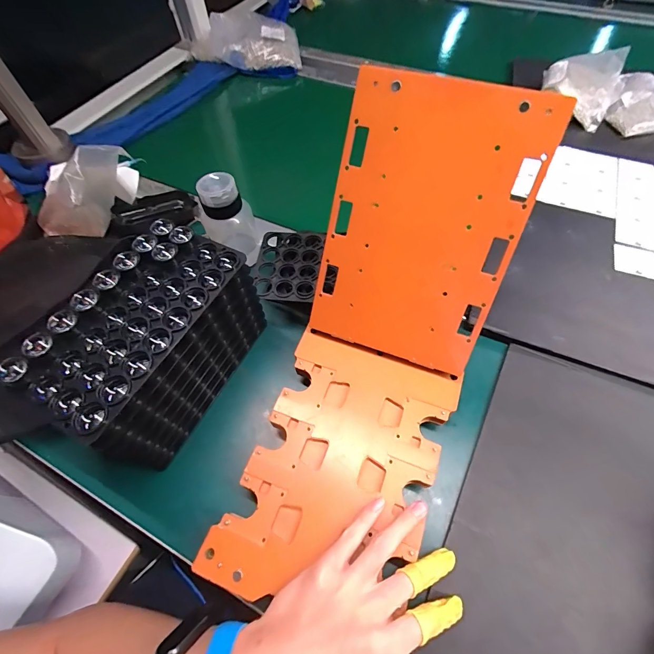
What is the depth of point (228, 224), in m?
0.40
